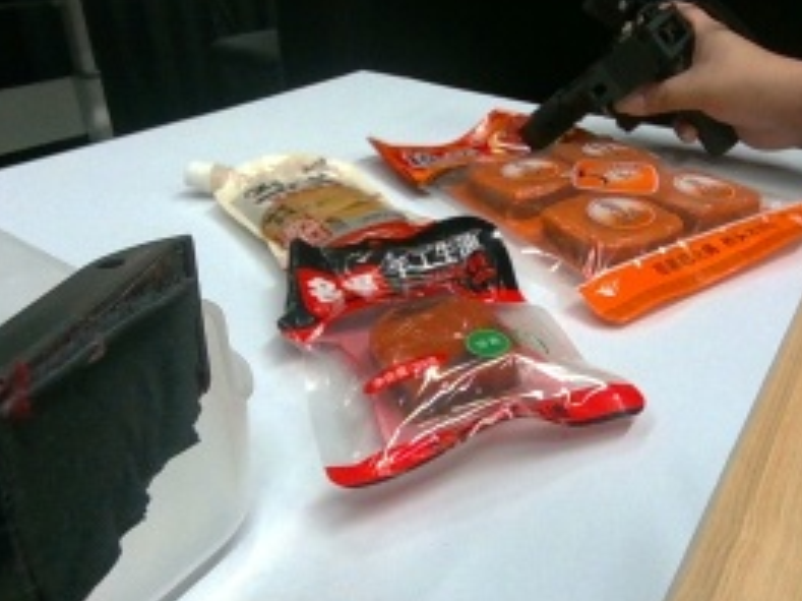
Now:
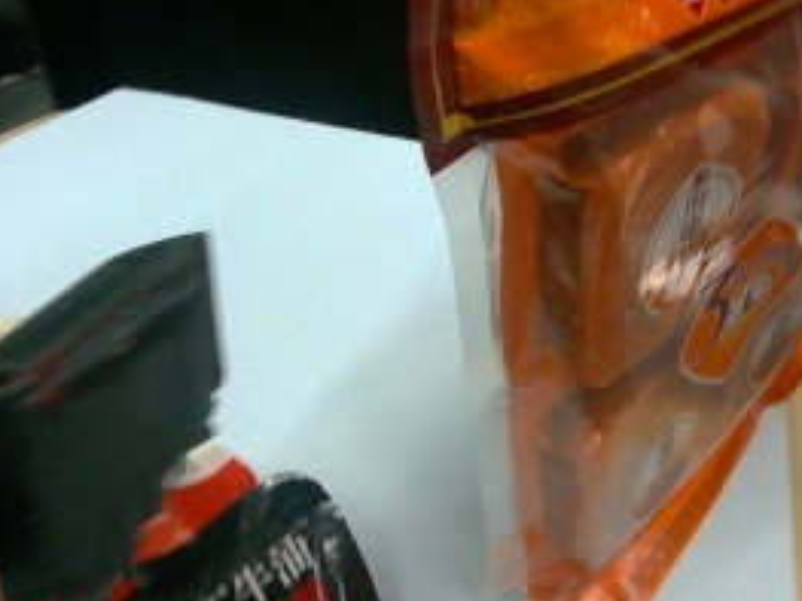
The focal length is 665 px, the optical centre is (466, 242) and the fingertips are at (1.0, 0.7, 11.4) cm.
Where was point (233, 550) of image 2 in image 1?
[435, 236]
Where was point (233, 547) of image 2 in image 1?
[435, 235]
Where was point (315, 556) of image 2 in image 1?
[482, 244]
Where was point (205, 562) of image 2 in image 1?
[420, 240]
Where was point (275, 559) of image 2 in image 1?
[459, 242]
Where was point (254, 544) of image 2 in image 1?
[447, 235]
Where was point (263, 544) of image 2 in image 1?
[452, 235]
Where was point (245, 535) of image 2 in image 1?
[442, 231]
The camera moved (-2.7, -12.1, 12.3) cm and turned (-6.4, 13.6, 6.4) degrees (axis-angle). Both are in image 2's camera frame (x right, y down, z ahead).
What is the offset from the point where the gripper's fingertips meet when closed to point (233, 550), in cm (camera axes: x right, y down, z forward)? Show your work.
In image 1: (435, 236)
Lens distortion: small
With the camera's turn undone = (435, 236) rotated by (6.4, -13.6, -6.4) degrees = (266, 172)
Parallax in y = 172 − 550 = -378 px
Pixels from centre = 172 − 242 = -70 px
Depth = (focal length × move down − pixels from centre × move ahead) / parallax = (665 × (-12.1) − (-70) × 12.3) / (-378) = (-8046.5 − (-861)) / (-378) = -7185.5 / (-378) = 19.0 cm
Right of the camera = (x − centre x) × depth / focal length = (233 − 466) × 19.0 / 665 = -6.7 cm
Down from the camera = (y − centre y) × depth / focal length = (550 − 242) × 19.0 / 665 = 8.8 cm
From the fingertips = (right, down, depth) − fingertips = (-6.7, 8.8, 19.0) − (1.0, 0.7, 11.4) = (-7.7, 8.1, 7.6) cm
Would the fingertips close on that exact spot? no
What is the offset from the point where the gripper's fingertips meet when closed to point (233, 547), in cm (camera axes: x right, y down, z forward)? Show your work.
In image 1: (435, 235)
Lens distortion: small
With the camera's turn undone = (435, 235) rotated by (6.4, -13.6, -6.4) degrees = (266, 171)
Parallax in y = 171 − 547 = -376 px
Pixels from centre = 171 − 242 = -71 px
Depth = (focal length × move down − pixels from centre × move ahead) / parallax = (665 × (-12.1) − (-71) × 12.3) / (-376) = (-8046.5 − (-873.3)) / (-376) = -7173.2 / (-376) = 19.1 cm
Right of the camera = (x − centre x) × depth / focal length = (233 − 466) × 19.1 / 665 = -6.7 cm
Down from the camera = (y − centre y) × depth / focal length = (547 − 242) × 19.1 / 665 = 8.8 cm
From the fingertips = (right, down, depth) − fingertips = (-6.7, 8.8, 19.1) − (1.0, 0.7, 11.4) = (-7.7, 8.1, 7.7) cm
Would the fingertips close on that exact spot? no
